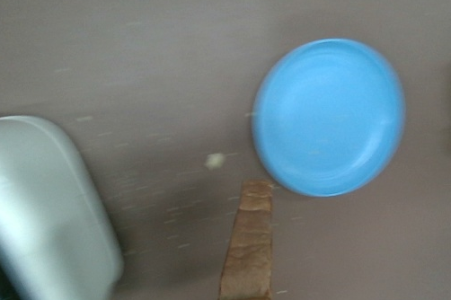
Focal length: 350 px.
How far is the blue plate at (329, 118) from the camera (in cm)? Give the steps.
True size ~ 20.0 cm
Opposite edges: (319, 196), (337, 39)
Size in the image = sqrt((337 - 319)**2 + (196 - 39)**2) = 158 px
Distance from the camera = focal length * true size / size in the image = 350 * 20.0 / 158 = 44.3 cm
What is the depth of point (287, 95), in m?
0.438
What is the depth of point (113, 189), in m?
0.430
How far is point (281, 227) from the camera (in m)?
0.501
